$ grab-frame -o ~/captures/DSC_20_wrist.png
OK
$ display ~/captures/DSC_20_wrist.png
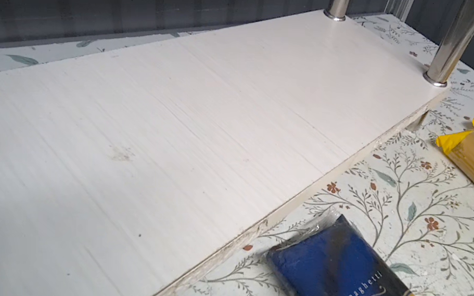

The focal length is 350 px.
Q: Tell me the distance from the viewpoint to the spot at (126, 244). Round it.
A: About 19 centimeters from the camera.
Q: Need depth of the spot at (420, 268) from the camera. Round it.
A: Looks like 27 centimeters.
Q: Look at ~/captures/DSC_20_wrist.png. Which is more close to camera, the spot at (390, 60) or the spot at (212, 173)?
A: The spot at (212, 173) is nearer.
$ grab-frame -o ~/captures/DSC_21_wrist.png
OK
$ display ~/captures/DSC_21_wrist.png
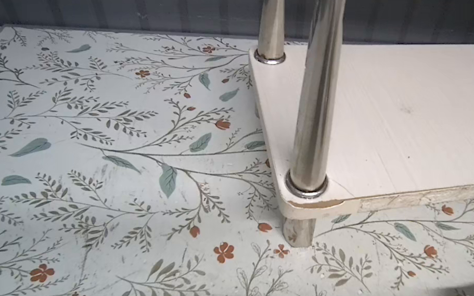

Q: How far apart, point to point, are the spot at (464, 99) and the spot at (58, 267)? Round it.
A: They're about 37 centimeters apart.
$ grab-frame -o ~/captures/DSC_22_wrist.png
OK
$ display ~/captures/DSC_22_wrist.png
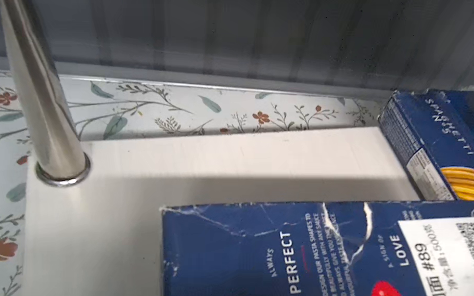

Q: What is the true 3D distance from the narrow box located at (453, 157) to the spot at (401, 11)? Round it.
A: Around 24 centimeters.
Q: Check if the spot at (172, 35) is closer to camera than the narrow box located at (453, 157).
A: No.
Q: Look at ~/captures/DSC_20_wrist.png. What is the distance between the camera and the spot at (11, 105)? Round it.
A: Maybe 26 centimeters.
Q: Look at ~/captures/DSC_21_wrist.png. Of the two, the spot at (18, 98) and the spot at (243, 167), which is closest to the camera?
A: The spot at (243, 167) is closest.
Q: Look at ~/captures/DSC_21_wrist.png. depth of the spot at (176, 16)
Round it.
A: About 56 centimeters.
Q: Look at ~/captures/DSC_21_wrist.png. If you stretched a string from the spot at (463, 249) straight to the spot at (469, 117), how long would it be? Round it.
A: About 11 centimeters.
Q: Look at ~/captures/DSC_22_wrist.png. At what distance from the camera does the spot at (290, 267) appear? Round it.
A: Roughly 15 centimeters from the viewpoint.
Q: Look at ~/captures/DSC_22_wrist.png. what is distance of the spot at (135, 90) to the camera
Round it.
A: 41 centimeters or so.
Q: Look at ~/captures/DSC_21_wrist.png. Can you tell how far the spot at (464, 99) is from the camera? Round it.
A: It's roughly 31 centimeters from the lens.
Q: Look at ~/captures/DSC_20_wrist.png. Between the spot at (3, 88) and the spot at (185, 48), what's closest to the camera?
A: The spot at (3, 88) is in front.
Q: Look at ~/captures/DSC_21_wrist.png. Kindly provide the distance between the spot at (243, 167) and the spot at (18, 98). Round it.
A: Around 25 centimeters.
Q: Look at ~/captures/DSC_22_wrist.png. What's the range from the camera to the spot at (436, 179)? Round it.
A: About 26 centimeters.
